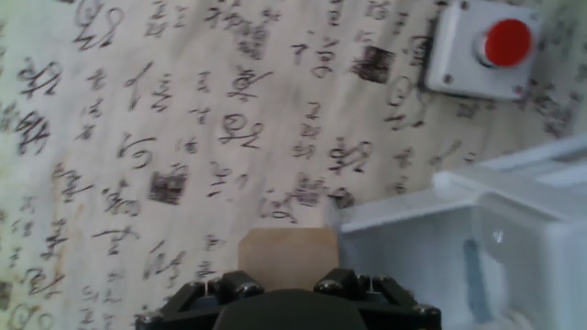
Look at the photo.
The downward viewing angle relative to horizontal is 83°.
